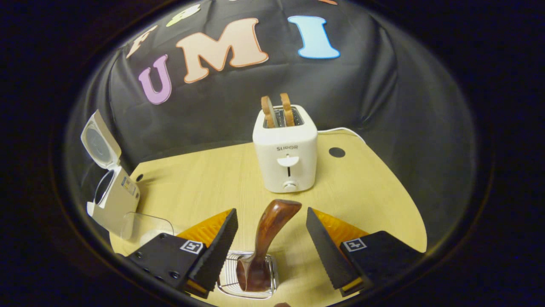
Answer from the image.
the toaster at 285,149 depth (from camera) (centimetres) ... 22.3
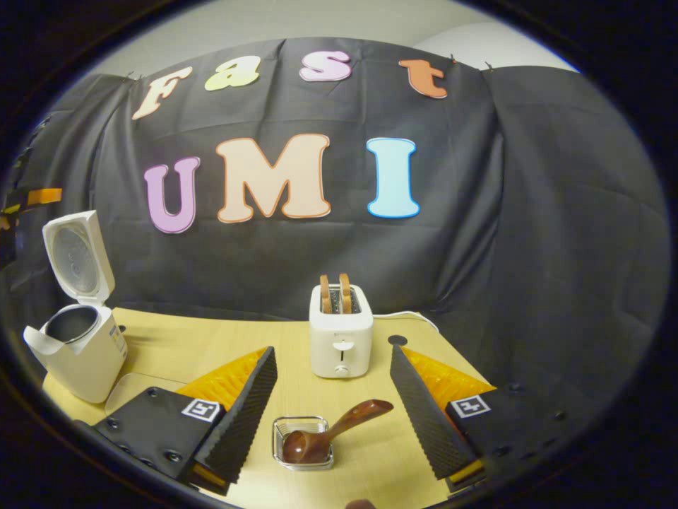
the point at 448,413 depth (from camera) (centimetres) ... 6.2
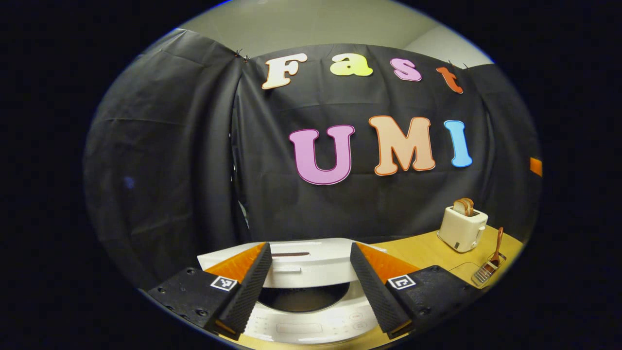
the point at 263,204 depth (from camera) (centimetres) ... 72.7
